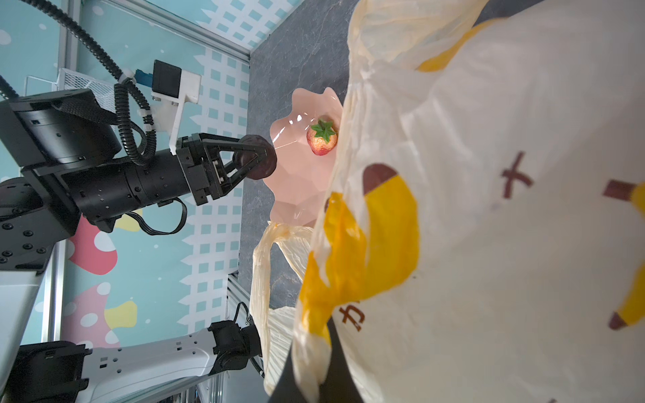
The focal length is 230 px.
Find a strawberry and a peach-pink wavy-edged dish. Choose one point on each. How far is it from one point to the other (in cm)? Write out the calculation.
Strawberry: at (321, 133), depth ≈ 36.9 cm
Peach-pink wavy-edged dish: at (299, 181), depth ≈ 47.2 cm
Gap across the image ≈ 8.1 cm
Depth gap = 47.2 − 36.9 = 10.3 cm
Distance = √(gap across the image² + depth gap²) = √(8.1² + 10.3²) = 13.1 cm
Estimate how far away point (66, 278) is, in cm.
54.3
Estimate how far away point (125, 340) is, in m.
0.619
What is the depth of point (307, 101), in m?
0.405
